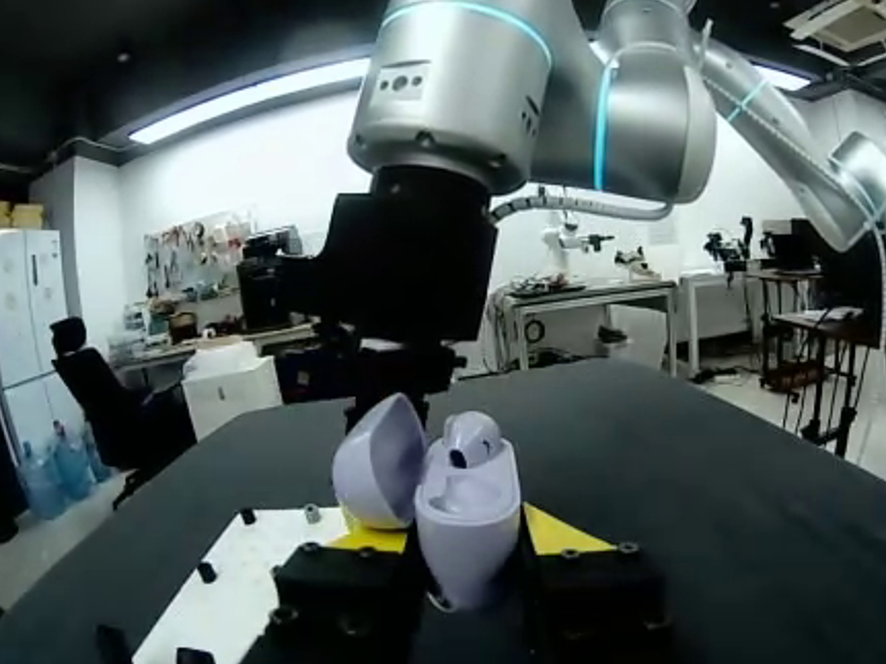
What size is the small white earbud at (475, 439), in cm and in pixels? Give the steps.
Physical size ≈ 1.5 cm
Opposite edges: (443, 439), (500, 439)
Size in the image = 500 − 443 = 57 px
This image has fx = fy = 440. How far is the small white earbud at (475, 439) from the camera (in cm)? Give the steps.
Depth = focal length × physical size / size in the image = 440 × 1.5 / 57 = 11.6 cm
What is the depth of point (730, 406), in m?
0.430
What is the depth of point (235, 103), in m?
2.440
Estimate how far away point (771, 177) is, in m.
2.961
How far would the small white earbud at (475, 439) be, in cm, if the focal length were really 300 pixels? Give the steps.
Depth = focal length × physical size / size in the image = 300 × 1.5 / 57 = 7.9 cm
